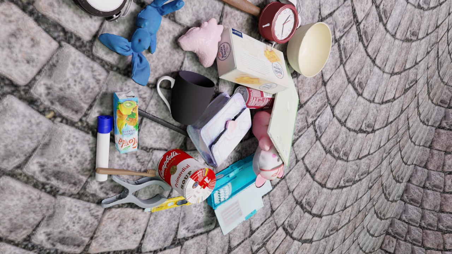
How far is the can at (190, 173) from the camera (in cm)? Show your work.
Edge pixels: (164, 154), (210, 194)
Physical size ≈ 14.3 cm
Apparent size = sqrt((210 - 164)^2 + (194 - 154)^2) = 61 px
Focal length ≈ 320 px
Distance from the camera = focal length * physical size / apparent size = 320 * 14.3 / 61 = 75.0 cm
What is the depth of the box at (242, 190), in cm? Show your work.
Edge pixels: (215, 214), (270, 181)
Physical size ≈ 19.2 cm
Apparent size = sqrt((270 - 215)^2 + (214 - 181)^2) = 64 px
Distance from the camera = focal length * physical size / apparent size = 320 * 19.2 / 64 = 96.0 cm
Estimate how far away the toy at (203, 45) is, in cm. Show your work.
Edge pixels: (215, 18), (187, 51)
Physical size ≈ 9.1 cm
Apparent size = sqrt((215 - 187)^2 + (51 - 18)^2) = 43 px
Distance from the camera = focal length * physical size / apparent size = 320 * 9.1 / 43 = 67.7 cm
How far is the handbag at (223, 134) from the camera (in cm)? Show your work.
Edge pixels: (245, 103), (197, 151)
Physical size ≈ 16.4 cm
Apparent size = sqrt((245 - 197)^2 + (151 - 103)^2) = 68 px
Distance from the camera = focal length * physical size / apparent size = 320 * 16.4 / 68 = 77.2 cm
